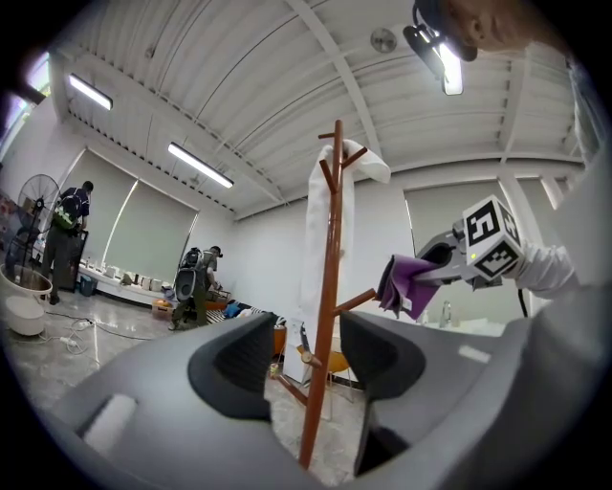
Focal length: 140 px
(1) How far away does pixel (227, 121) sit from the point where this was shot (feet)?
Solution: 4.5 feet
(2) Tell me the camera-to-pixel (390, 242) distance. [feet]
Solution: 5.3 feet
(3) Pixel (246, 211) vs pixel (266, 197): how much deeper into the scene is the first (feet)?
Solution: 1.5 feet
